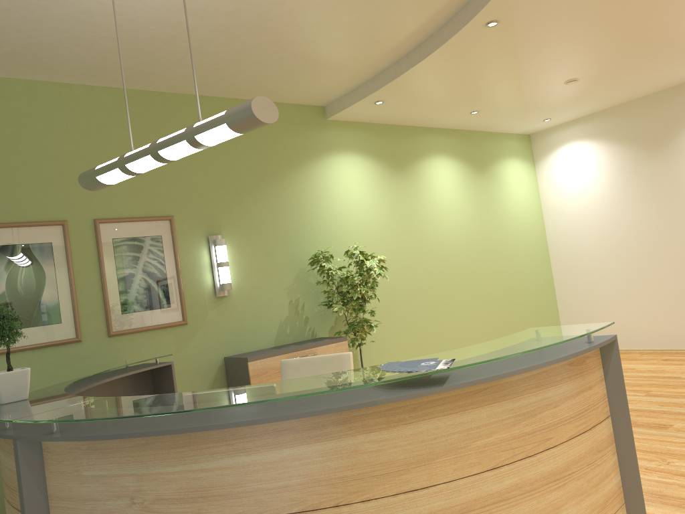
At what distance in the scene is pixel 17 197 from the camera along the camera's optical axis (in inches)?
184

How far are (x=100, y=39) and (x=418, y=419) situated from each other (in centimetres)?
371

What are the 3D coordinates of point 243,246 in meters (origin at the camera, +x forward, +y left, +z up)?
(5.83, 0.98, 0.10)

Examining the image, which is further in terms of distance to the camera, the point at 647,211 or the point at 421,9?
the point at 647,211

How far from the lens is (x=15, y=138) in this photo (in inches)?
186

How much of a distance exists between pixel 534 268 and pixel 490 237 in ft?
3.37

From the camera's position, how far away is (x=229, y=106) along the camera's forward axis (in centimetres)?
593

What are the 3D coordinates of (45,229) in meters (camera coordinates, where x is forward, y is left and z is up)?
(4.76, 2.39, 0.22)

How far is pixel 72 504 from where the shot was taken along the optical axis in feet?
7.39

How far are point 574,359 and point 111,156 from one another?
4211 millimetres

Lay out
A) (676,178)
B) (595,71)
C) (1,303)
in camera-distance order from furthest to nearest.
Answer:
(676,178) > (595,71) > (1,303)

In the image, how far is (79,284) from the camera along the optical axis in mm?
4866

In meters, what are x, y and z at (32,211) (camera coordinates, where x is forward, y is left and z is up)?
(4.72, 2.47, 0.36)

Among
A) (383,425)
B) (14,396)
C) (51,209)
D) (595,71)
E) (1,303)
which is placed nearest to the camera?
(383,425)

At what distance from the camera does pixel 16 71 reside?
4656 millimetres

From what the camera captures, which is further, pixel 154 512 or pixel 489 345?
pixel 489 345

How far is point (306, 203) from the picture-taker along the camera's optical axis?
6.36 metres

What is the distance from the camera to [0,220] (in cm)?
458

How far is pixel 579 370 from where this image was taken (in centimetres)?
251

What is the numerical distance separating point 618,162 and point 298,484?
7.46 m

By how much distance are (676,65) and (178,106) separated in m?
5.36

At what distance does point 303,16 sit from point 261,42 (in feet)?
1.66

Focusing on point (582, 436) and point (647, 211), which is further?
point (647, 211)
